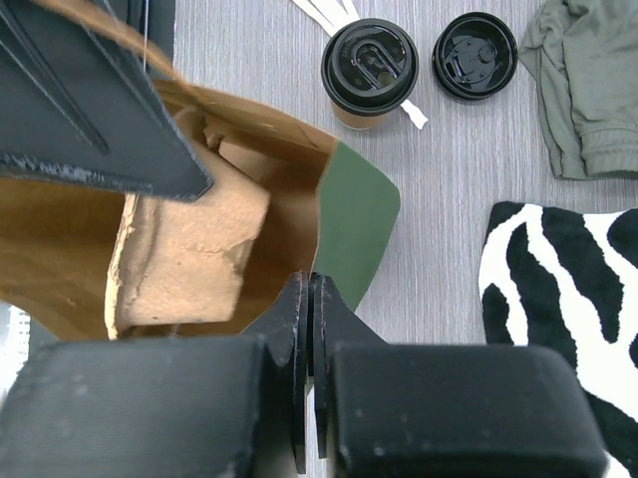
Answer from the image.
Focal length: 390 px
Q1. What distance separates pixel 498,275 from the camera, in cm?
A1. 42.5cm.

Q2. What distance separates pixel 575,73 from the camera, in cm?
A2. 42.5cm.

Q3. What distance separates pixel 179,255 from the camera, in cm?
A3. 14.8cm.

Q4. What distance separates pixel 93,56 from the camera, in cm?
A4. 11.3cm.

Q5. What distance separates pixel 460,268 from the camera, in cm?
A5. 44.1cm.

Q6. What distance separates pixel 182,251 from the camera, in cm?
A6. 14.8cm.

